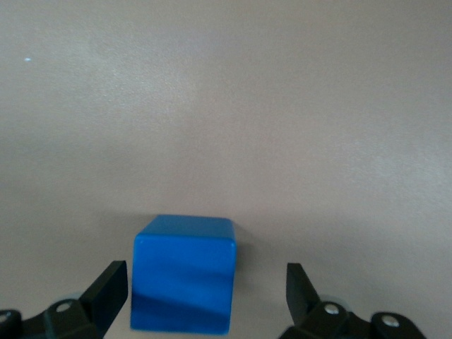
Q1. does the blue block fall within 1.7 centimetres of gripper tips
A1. no

